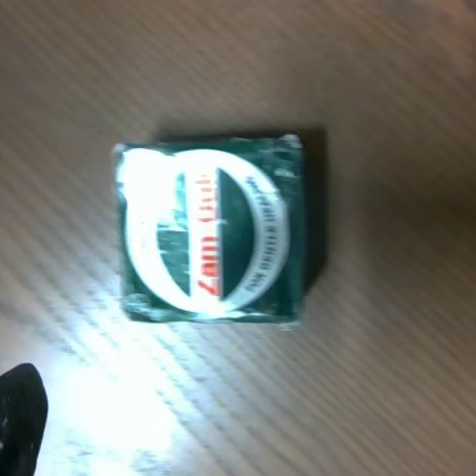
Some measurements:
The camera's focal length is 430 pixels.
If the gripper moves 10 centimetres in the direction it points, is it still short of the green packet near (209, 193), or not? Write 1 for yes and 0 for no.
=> 0
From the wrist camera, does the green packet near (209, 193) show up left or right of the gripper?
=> Left.
